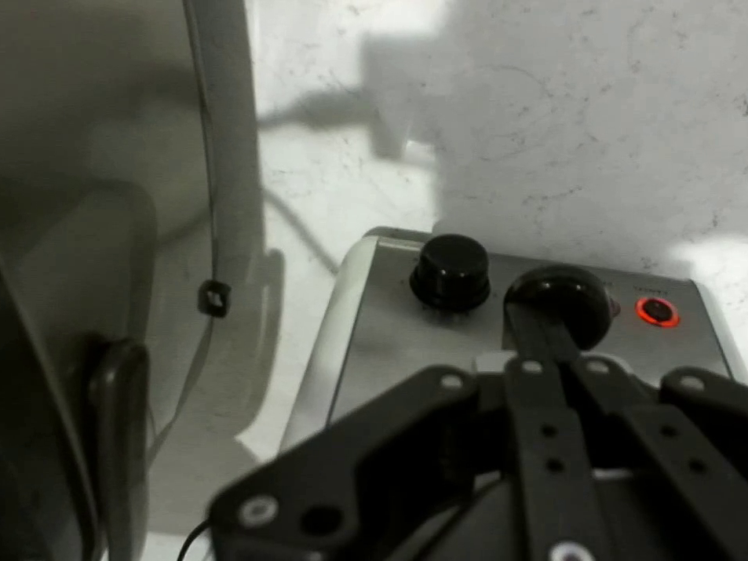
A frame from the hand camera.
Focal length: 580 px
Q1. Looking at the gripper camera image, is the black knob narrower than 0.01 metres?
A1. no

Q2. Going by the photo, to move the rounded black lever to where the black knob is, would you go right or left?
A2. left

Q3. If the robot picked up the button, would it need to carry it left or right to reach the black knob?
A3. left

